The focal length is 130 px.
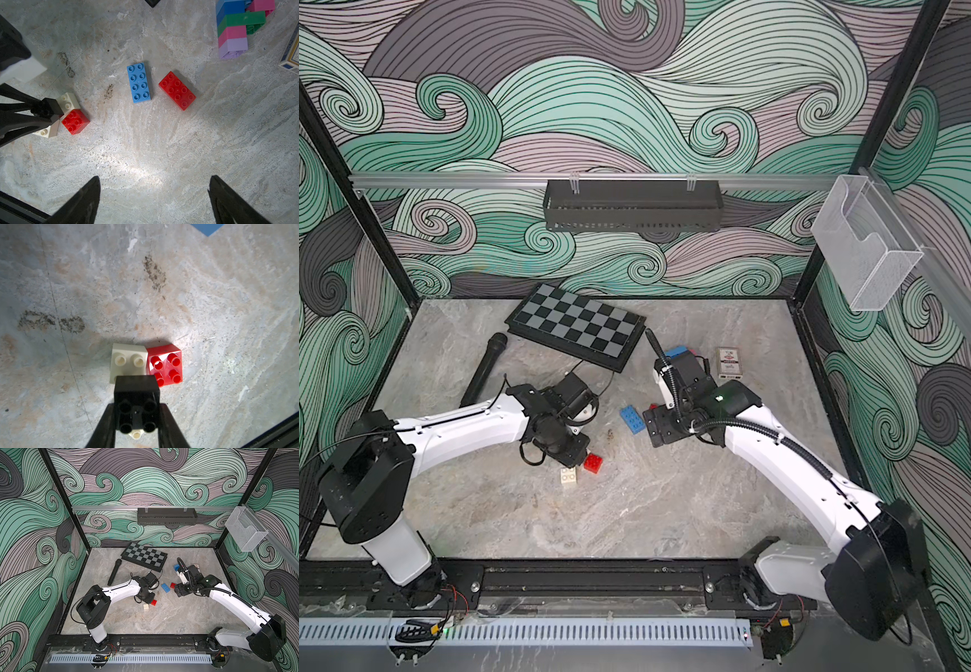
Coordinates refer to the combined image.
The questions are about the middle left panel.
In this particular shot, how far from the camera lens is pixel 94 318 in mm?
114

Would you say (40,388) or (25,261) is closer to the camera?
(25,261)

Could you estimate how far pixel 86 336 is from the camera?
0.116 m

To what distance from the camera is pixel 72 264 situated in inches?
3.98

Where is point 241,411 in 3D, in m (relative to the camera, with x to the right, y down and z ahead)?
(0.118, 0.092, 0.175)

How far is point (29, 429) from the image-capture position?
12.3 cm

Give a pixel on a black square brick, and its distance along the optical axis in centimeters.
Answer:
[136, 394], 8.3 centimeters

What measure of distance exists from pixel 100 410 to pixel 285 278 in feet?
0.761

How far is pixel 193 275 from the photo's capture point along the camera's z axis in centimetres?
12.4

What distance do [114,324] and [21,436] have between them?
159 mm

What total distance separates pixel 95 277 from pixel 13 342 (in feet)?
0.311

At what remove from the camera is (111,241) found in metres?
0.104

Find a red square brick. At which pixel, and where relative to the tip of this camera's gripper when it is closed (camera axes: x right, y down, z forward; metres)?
[165, 365], offset (0.025, -0.026, 0.025)

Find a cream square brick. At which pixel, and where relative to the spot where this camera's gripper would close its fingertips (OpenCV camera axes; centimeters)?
(127, 359), offset (-0.9, -3.3, 1.4)

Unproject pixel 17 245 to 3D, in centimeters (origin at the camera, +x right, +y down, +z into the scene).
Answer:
(-10.5, -6.8, 9.0)

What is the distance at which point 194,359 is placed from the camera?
0.145m

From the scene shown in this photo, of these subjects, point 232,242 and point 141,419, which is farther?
point 232,242

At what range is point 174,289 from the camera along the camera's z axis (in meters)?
0.124

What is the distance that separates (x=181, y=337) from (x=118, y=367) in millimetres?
72

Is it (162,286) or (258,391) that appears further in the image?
(258,391)
